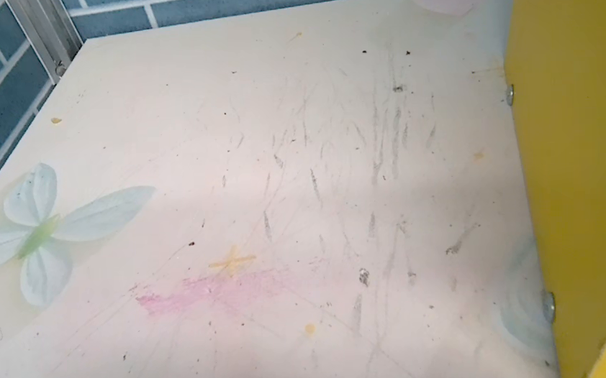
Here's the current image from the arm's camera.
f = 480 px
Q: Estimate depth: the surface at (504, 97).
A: 284 mm
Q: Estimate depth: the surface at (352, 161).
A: 271 mm
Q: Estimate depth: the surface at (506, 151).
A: 256 mm
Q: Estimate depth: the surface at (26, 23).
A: 432 mm
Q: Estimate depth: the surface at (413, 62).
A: 323 mm
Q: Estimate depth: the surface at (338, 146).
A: 281 mm
